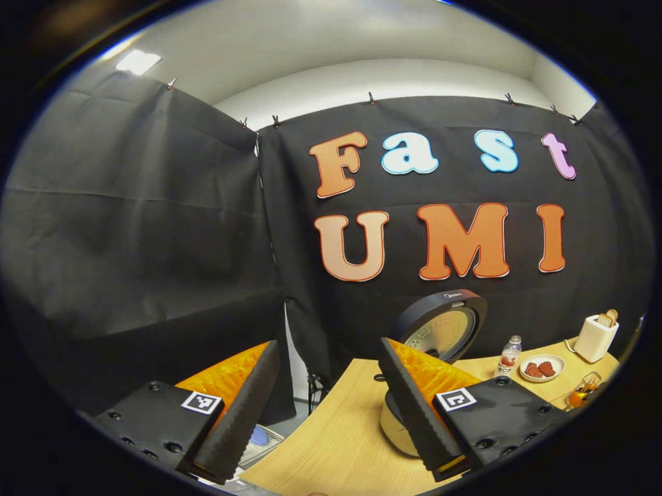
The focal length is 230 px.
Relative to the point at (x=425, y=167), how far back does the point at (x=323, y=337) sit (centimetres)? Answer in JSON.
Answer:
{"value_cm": 30.0}
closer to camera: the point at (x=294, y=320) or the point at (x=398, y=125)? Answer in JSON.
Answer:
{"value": "point at (x=398, y=125)"}
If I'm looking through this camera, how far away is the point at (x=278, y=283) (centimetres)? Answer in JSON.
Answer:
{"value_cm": 105.4}
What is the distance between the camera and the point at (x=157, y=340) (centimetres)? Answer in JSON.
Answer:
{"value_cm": 42.0}
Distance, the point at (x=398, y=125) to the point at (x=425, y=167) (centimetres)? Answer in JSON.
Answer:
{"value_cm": 26.0}
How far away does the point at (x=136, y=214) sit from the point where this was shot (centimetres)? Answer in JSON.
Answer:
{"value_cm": 43.5}
